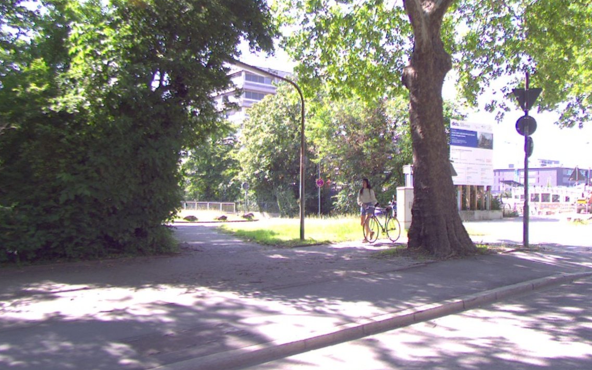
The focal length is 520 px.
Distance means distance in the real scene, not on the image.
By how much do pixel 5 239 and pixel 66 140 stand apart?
1.97 m

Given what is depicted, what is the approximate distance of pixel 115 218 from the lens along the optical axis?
990 cm

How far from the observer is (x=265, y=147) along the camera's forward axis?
4271cm

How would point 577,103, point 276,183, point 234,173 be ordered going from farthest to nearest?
point 234,173 → point 276,183 → point 577,103

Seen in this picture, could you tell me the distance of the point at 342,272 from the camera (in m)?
8.96

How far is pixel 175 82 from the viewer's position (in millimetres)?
10962

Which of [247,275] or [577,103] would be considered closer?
[247,275]

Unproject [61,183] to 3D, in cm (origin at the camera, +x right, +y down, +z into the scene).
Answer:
(-420, -2, 914)

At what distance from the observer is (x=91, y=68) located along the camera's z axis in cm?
946

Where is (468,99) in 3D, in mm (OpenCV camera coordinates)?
(6413, -3052, 19387)

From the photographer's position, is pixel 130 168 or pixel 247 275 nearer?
pixel 247 275

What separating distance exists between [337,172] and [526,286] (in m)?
30.5

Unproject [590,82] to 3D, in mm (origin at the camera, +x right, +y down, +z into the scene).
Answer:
(14558, -4862, 25930)

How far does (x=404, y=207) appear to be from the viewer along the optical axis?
17029 mm

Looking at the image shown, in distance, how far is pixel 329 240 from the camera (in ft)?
45.6

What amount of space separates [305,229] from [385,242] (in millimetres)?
4123

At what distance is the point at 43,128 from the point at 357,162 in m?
28.4

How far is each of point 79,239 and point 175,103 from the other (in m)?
3.16

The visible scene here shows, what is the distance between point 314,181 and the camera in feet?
143

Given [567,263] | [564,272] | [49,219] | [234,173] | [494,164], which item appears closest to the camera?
[49,219]

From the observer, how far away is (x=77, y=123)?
977cm

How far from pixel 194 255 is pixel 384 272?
4.02 m

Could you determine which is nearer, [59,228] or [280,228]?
[59,228]
